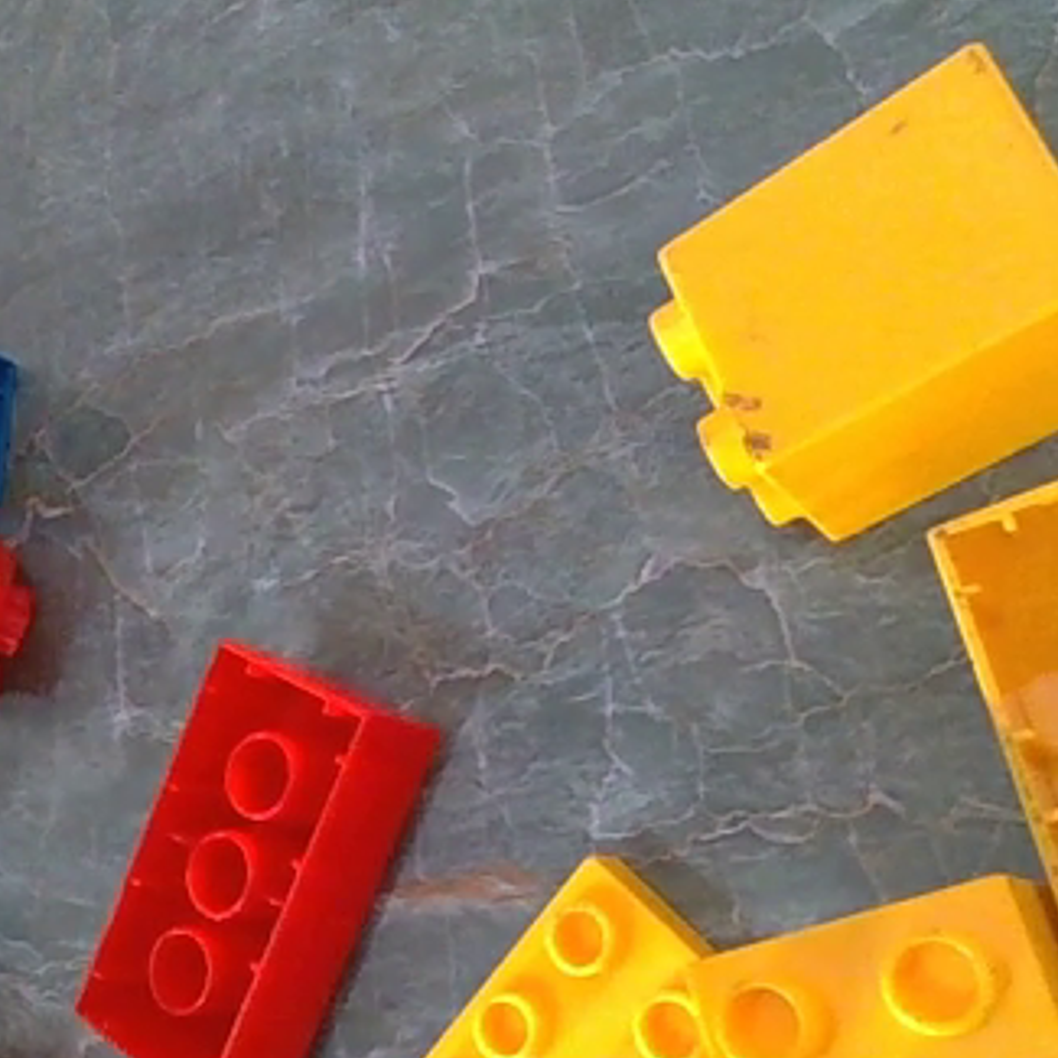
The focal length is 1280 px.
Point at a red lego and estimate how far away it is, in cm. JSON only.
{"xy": [294, 779], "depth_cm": 18.2}
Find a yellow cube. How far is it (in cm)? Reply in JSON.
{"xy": [903, 310], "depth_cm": 13.2}
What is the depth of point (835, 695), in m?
0.161
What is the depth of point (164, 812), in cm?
19.5
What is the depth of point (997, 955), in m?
0.111
